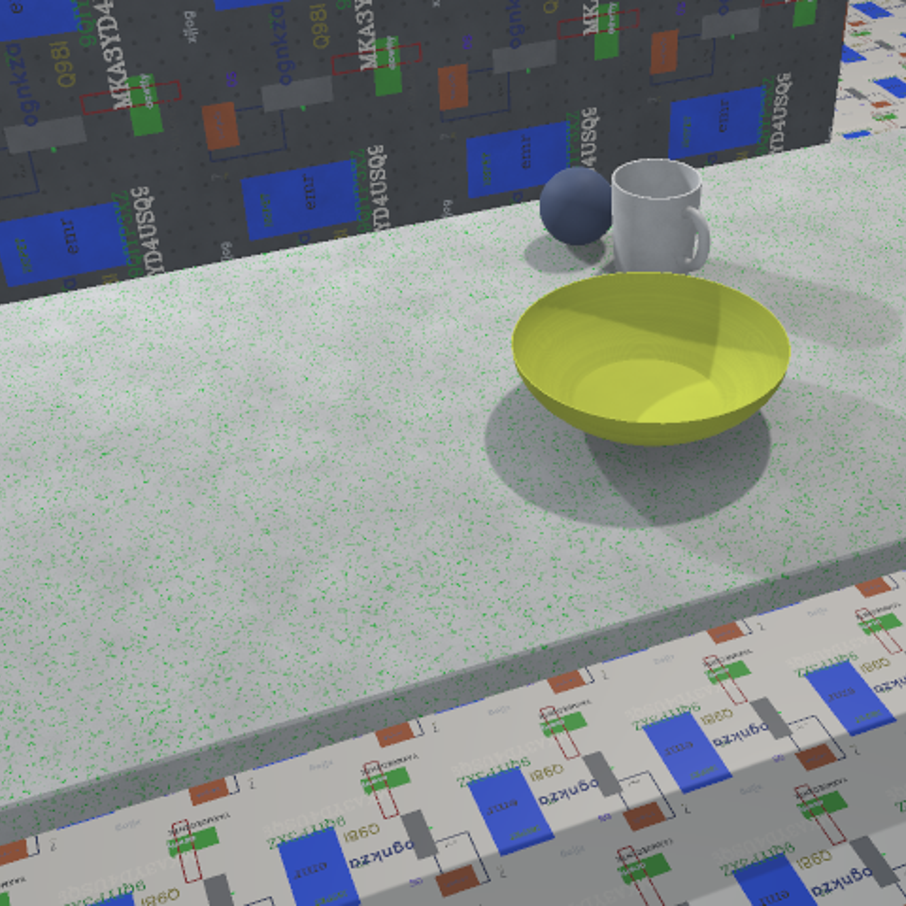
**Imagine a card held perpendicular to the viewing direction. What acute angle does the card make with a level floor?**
53 deg

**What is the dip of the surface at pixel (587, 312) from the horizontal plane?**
51 deg

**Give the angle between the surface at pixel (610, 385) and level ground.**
0 deg

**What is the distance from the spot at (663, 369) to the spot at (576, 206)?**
20 centimeters

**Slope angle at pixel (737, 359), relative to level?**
39 deg

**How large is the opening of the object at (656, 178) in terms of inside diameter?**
7 centimeters

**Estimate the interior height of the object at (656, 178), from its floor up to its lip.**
7 centimeters

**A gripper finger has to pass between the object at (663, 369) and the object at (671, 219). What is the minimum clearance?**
6 centimeters

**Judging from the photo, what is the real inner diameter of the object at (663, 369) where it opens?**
20 centimeters

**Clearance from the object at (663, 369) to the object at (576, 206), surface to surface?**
12 centimeters

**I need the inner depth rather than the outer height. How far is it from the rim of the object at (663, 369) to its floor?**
5 centimeters

